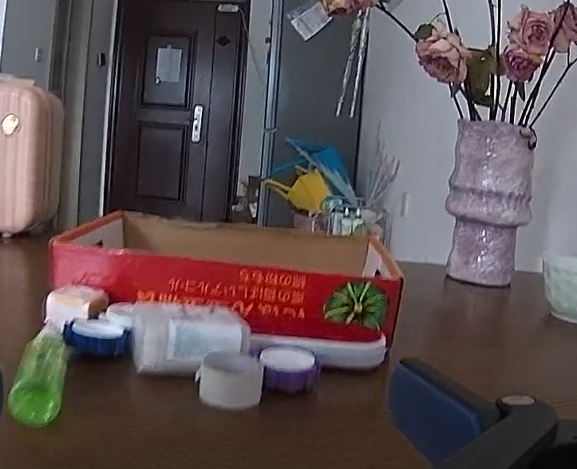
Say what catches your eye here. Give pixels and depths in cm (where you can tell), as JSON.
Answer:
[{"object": "green bottle", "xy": [39, 384], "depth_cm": 33.1}, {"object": "purple-lidded jar", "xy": [289, 368], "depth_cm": 42.5}, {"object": "clear bottle", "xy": [189, 340]}, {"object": "white jar", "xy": [231, 380], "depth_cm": 39.3}]

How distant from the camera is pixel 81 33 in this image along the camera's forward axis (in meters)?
4.206

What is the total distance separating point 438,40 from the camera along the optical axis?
0.705m

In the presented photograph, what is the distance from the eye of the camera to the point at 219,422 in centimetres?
37.2

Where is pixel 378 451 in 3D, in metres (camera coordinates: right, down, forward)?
(0.060, 0.136, 0.354)

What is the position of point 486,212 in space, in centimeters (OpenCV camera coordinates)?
(29.1, -3.1, 83.7)

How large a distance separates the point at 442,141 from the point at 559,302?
1.217 meters

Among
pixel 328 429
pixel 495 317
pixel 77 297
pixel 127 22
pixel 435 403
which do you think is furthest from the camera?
pixel 127 22

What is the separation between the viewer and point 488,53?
80.2 cm

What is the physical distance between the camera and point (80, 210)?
469.0 centimetres

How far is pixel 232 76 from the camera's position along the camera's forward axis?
503.8 cm

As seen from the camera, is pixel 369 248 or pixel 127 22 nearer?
pixel 369 248

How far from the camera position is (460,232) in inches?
34.75

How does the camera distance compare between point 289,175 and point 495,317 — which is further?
point 289,175

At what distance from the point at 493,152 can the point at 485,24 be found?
79.4 centimetres

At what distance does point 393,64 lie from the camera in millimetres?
2628

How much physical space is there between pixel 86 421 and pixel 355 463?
0.552 ft

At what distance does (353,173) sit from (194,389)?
3100mm
